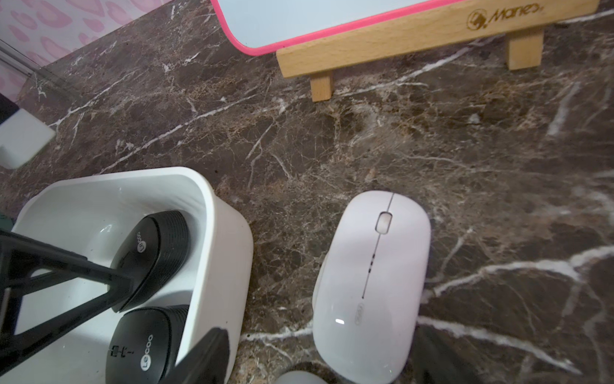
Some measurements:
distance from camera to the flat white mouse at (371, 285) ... 5.4 inches
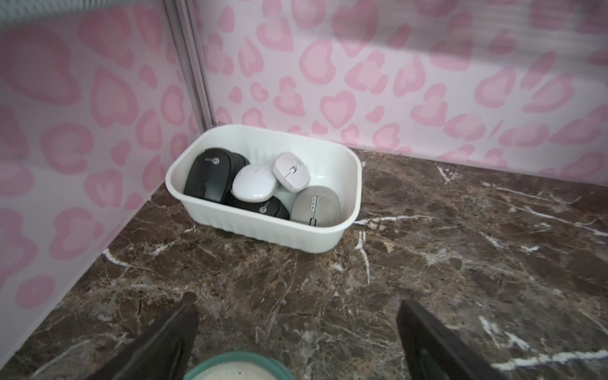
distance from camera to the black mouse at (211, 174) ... 11.6 inches
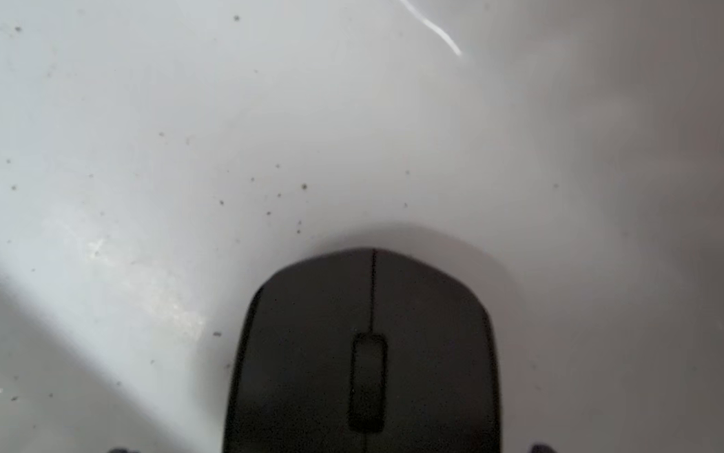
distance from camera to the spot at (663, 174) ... 4.5 inches
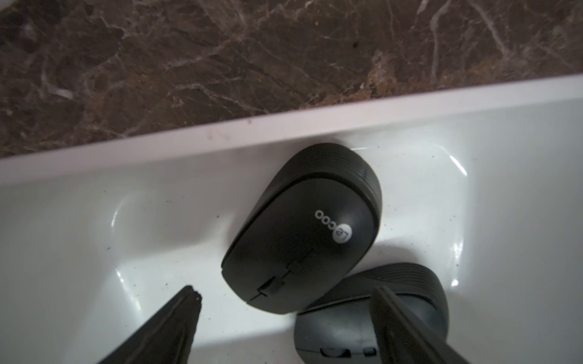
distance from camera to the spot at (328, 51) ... 4.2 inches
